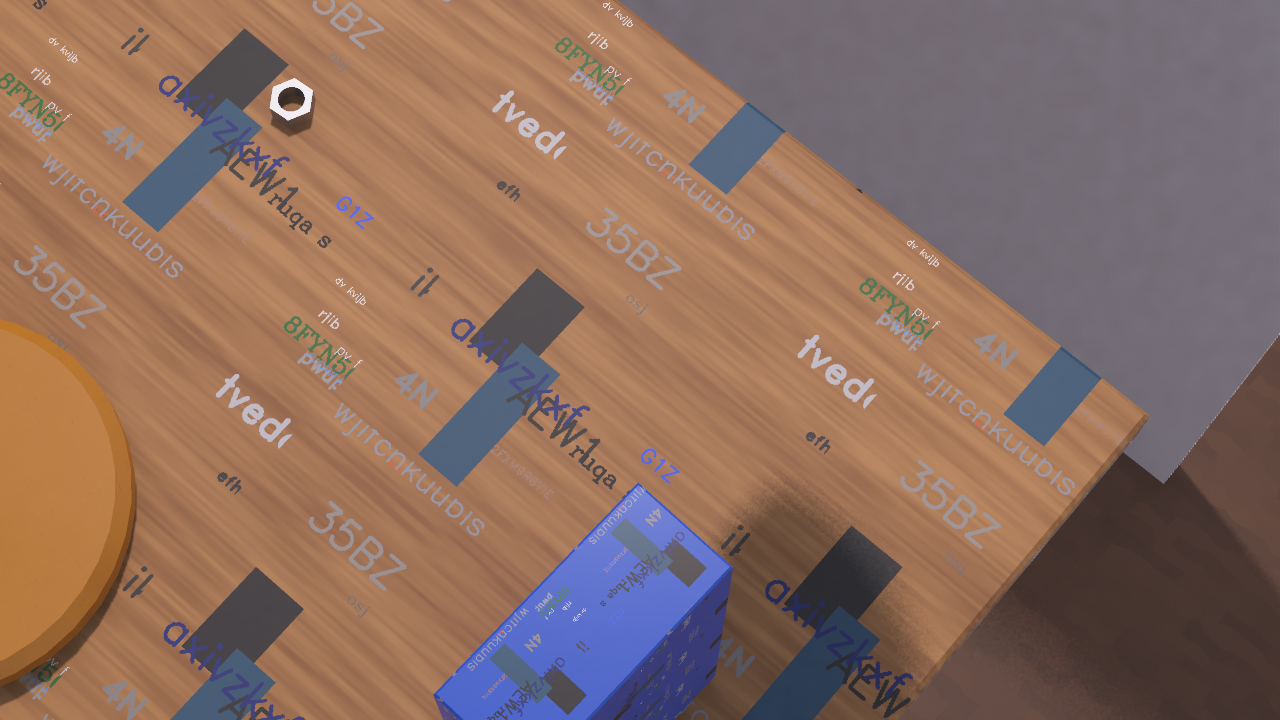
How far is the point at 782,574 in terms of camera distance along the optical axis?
0.90 metres

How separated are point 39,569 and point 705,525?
0.25 metres

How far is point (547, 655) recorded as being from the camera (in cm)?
71.7

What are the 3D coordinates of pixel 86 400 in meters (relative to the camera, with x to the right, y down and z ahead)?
(-0.208, 0.015, 0.900)

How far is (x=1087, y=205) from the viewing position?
60.89 inches

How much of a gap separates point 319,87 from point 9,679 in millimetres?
262

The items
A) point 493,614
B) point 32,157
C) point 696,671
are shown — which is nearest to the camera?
point 696,671

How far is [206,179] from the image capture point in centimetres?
94.8

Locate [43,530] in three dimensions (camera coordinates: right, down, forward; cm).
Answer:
(-22.0, 6.3, 88.3)

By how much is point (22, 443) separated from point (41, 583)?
0.179 feet

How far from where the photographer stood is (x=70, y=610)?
0.88m

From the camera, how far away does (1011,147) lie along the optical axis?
1.56 meters

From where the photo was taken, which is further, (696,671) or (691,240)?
(691,240)

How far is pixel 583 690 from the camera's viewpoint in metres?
0.71

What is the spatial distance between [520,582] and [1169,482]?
1.03m

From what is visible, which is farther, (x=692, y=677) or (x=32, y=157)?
(x=32, y=157)

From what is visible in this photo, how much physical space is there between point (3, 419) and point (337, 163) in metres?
0.16

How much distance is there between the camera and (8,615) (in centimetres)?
87.3

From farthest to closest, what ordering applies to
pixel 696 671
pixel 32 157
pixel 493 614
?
pixel 32 157, pixel 493 614, pixel 696 671

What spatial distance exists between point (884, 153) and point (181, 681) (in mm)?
935

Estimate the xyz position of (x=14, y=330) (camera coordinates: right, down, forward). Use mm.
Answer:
(-237, -11, 910)

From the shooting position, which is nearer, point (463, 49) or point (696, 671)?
point (696, 671)

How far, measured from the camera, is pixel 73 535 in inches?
34.76
